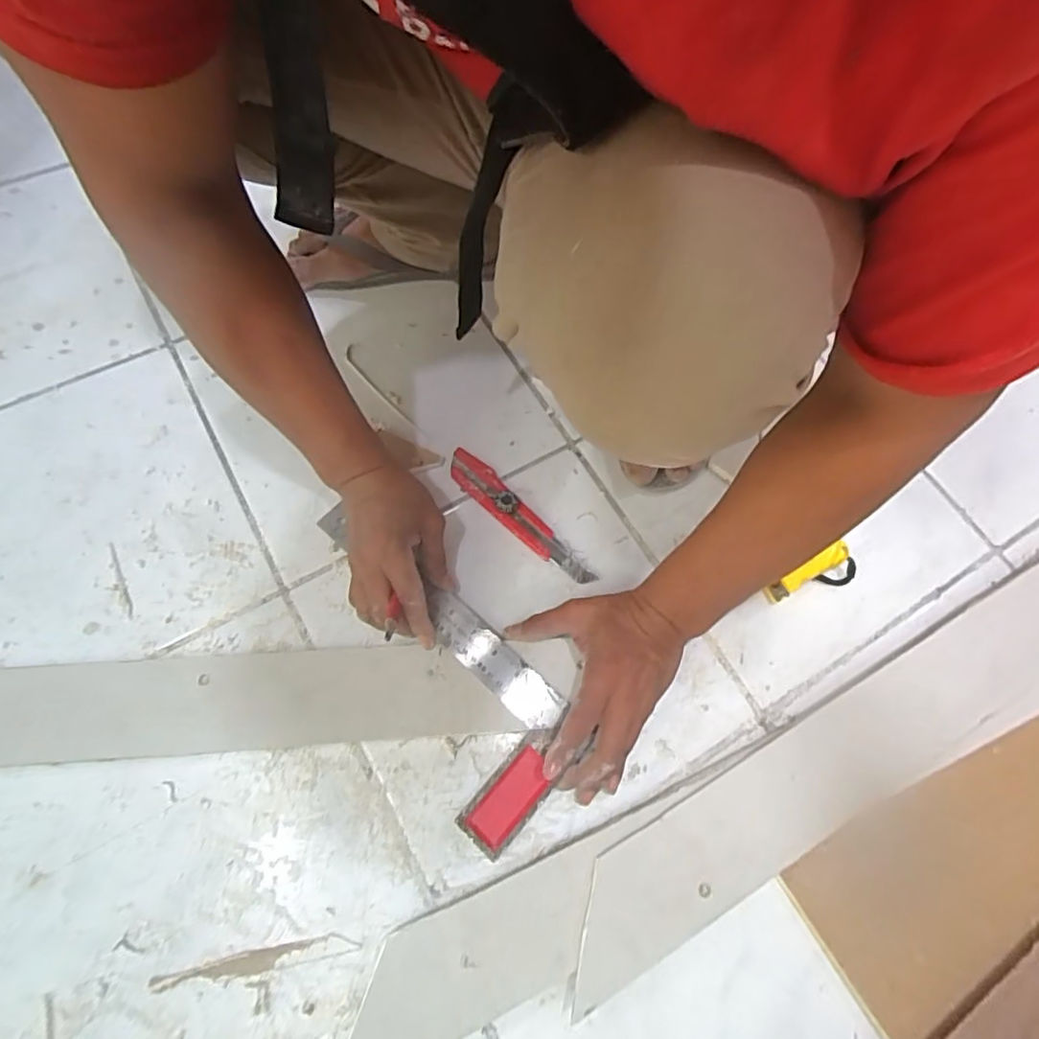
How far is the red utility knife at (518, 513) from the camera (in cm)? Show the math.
Edge pixels: (452, 457), (594, 581)
Real size across the view: about 17.3 cm
Size in pixels = sqrt((594 - 452)^2 + (581 - 457)^2) = 189 px
Focal length: about 580 px
Distance = focal length * real size / size in pixels = 580 * 17.3 / 189 = 53.1 cm
